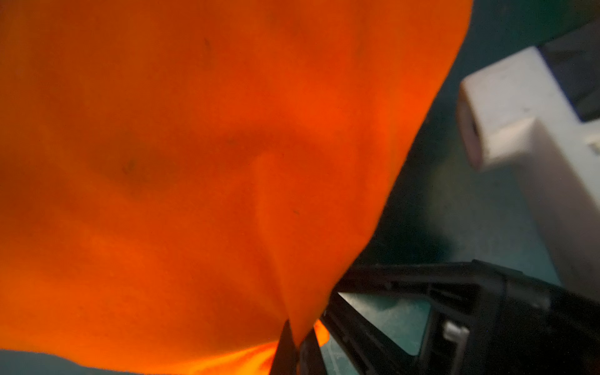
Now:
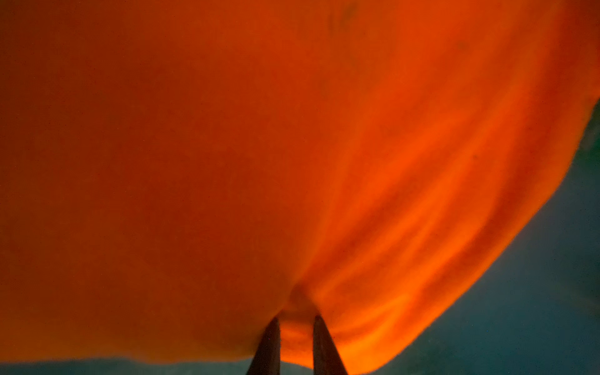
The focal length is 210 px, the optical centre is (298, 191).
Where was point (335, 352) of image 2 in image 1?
on the gripper
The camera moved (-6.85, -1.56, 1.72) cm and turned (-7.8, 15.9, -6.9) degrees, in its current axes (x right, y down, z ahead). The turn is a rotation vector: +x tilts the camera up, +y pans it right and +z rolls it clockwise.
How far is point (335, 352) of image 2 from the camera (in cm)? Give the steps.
Same point in image 1: it moves with the camera, so can't triangulate
Estimated depth ~ 6.9 cm
